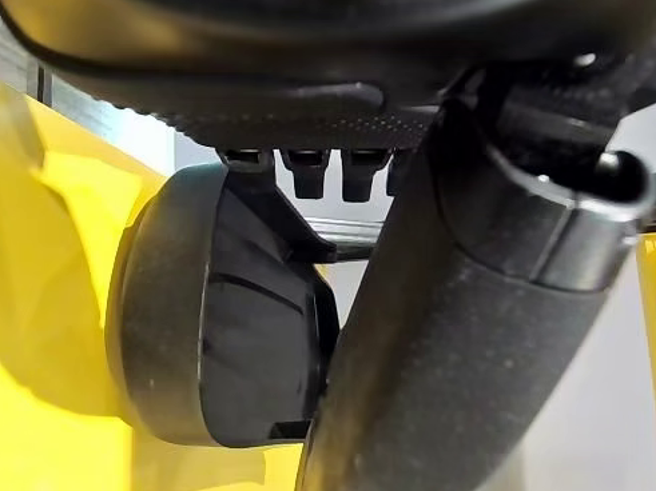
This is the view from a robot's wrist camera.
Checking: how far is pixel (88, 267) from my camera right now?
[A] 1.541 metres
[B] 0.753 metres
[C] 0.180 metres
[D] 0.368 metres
[C] 0.180 metres
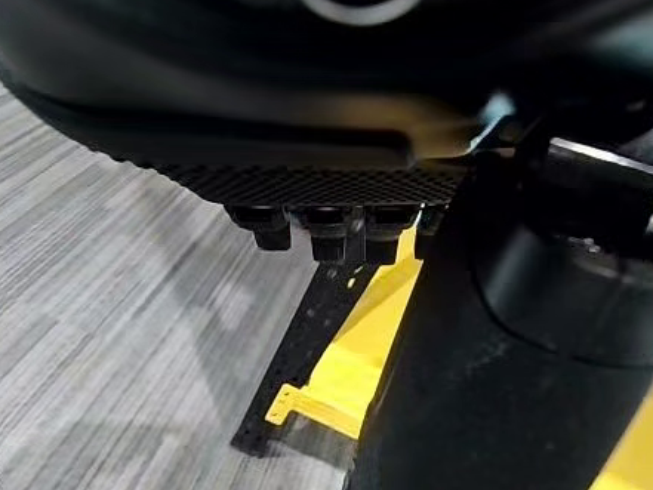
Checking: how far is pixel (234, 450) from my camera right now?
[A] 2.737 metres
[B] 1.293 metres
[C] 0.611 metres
[C] 0.611 metres
